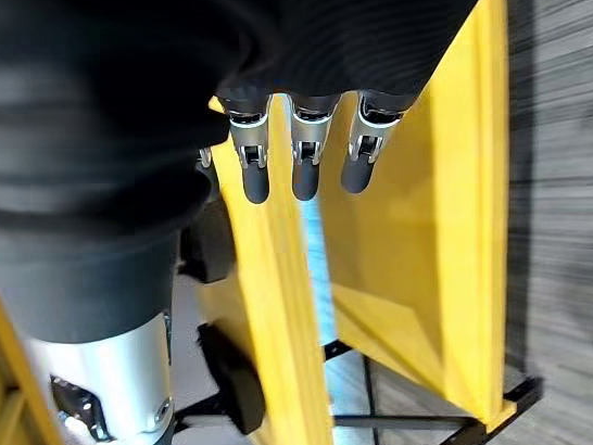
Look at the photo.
Estimate how far from the lens the spot at pixel (480, 55) is. Report lengths in metres. ~0.476 m.
Estimate the depth separation of the spot at pixel (481, 135) relative to the spot at pixel (253, 60). Report lengths in metres. ~0.418 m.
does the spot at pixel (499, 430) sit further than 1.3 m away from the lens Nope.
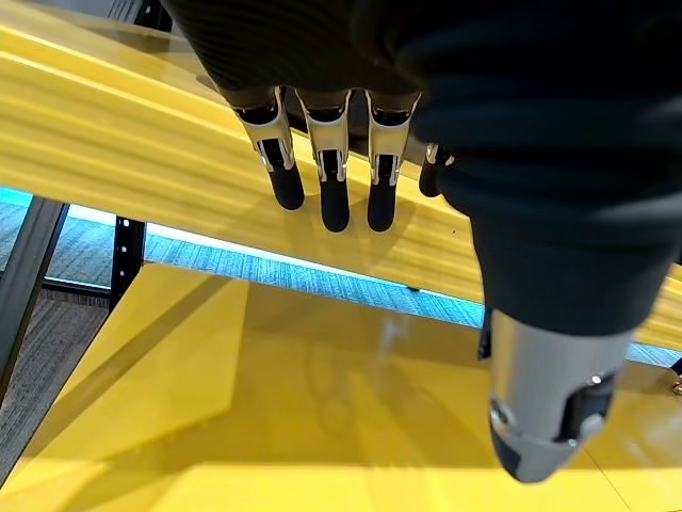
Estimate how far from the lens the spot at pixel (339, 126) is. Report lengths in metres. ~0.113 m.
Estimate the depth separation of the spot at pixel (83, 374) relative to the spot at pixel (551, 384). Report lengths in metres. ~0.266 m.
does the spot at pixel (477, 475) sit further than 0.2 m away from the lens Yep.
